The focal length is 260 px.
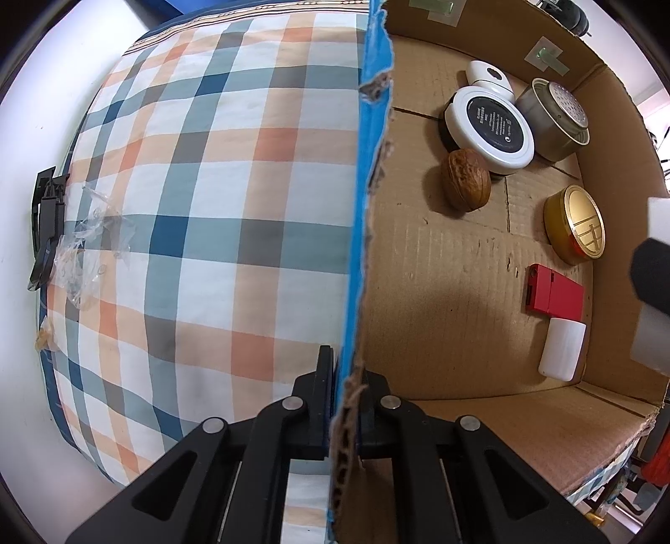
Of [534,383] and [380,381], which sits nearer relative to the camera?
[380,381]

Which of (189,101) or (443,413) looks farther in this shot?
(189,101)

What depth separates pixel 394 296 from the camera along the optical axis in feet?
0.489

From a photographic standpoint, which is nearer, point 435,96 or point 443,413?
point 443,413

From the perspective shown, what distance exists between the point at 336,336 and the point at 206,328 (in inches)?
3.41

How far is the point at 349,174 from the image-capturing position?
158mm

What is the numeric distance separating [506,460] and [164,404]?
0.703 ft

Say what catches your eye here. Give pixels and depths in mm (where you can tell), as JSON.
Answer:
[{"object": "clear plastic bag", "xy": [84, 255]}, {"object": "black clip", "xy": [43, 234]}, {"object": "plaid cover", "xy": [201, 201], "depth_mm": 156}, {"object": "white cylinder", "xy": [561, 355]}]

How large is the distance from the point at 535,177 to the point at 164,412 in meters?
0.365

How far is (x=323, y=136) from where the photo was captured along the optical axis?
159 mm

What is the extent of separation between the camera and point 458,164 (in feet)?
0.424

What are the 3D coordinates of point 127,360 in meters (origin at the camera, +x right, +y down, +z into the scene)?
(-0.172, 0.064, 0.152)

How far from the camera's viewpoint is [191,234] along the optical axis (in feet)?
0.509

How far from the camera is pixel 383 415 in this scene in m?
0.072

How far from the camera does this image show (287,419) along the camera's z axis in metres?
0.069

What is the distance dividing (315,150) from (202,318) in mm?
137

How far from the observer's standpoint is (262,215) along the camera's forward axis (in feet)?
0.515

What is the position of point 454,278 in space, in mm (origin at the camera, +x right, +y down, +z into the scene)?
(74, -4, 150)
